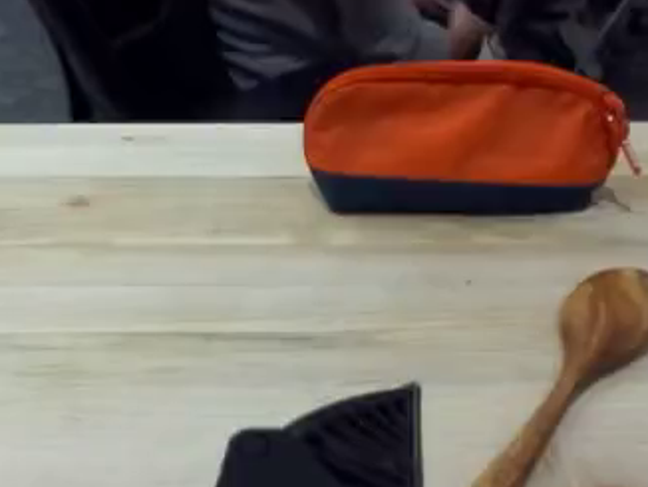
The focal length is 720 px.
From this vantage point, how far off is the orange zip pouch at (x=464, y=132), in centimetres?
52.4 cm.

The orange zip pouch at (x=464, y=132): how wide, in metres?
0.108 m.

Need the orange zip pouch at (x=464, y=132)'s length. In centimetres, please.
23.9 cm.

